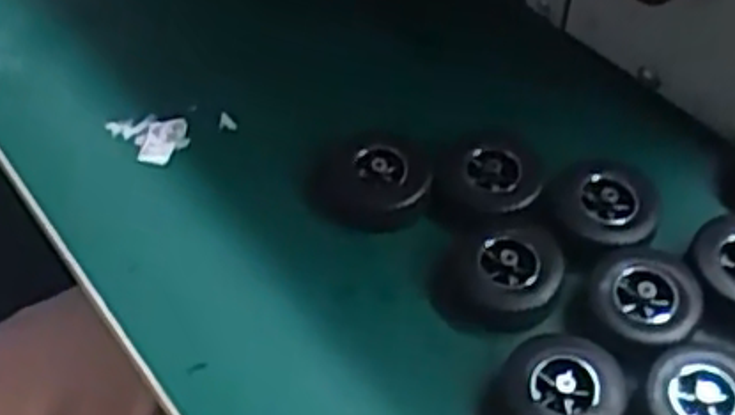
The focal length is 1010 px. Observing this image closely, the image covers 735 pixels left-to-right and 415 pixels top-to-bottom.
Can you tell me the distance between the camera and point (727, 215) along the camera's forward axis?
0.353 meters

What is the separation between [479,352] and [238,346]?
0.263ft

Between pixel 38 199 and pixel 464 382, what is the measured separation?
0.171 m

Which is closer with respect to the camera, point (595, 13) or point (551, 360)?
point (551, 360)

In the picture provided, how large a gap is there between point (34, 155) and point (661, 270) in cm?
23.4

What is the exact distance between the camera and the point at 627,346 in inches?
13.01

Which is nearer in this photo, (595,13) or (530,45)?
(595,13)

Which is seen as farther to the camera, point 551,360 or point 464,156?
point 464,156

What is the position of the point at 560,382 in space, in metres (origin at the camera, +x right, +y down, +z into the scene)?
(0.060, 0.054, 0.315)

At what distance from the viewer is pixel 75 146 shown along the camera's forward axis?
391 mm

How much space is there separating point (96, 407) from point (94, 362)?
0.077 ft

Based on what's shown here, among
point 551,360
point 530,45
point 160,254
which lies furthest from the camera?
point 530,45

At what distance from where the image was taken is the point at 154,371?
1.102 feet

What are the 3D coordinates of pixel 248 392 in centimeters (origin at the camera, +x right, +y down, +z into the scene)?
(-3.8, 6.0, 32.8)

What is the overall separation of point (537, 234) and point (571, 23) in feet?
0.363

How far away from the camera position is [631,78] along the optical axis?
1.339ft

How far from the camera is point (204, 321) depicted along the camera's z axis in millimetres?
345

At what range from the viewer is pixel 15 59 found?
1.367 ft

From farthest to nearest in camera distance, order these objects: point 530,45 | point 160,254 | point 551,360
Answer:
point 530,45 → point 160,254 → point 551,360

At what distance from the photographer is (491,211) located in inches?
14.14

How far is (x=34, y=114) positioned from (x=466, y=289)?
7.30 inches

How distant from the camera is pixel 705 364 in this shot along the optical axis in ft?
1.057

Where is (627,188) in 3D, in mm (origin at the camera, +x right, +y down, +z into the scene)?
(91, -7, 358)
